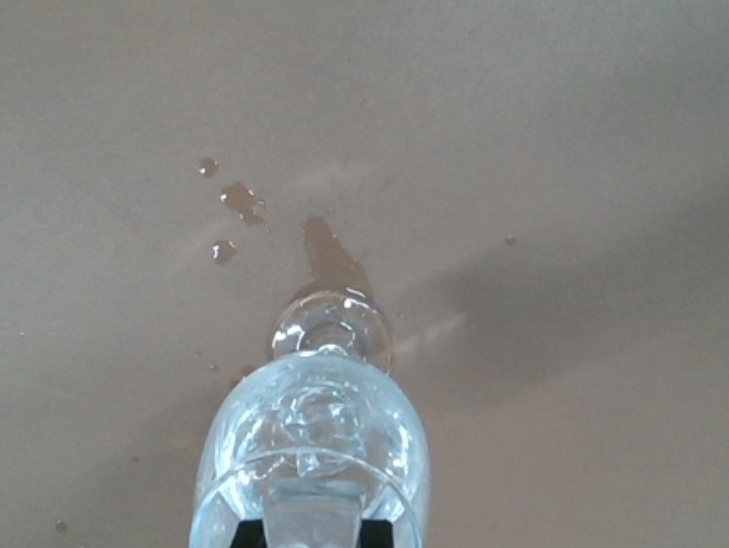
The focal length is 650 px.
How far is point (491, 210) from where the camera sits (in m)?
0.351

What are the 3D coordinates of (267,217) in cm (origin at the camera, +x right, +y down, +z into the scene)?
(-5.2, -3.0, 35.3)

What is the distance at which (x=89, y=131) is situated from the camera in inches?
13.57

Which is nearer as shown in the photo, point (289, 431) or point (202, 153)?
point (289, 431)

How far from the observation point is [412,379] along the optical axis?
0.367 meters

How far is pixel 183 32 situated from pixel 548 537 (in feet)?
1.153

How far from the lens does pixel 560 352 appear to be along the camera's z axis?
14.38 inches

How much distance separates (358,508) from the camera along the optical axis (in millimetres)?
156

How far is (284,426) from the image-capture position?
183mm

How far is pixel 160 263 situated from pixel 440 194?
6.19 inches

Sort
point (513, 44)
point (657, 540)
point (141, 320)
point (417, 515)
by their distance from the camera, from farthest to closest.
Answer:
1. point (657, 540)
2. point (141, 320)
3. point (513, 44)
4. point (417, 515)

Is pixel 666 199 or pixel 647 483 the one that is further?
pixel 647 483

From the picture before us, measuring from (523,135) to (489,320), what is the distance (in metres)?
0.100

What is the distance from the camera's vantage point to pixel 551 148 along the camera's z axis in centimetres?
34.6

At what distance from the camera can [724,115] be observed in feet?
1.123

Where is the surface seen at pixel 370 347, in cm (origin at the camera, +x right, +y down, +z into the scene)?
(0.3, 4.1, 36.3)

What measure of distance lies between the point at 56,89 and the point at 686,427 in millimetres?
395
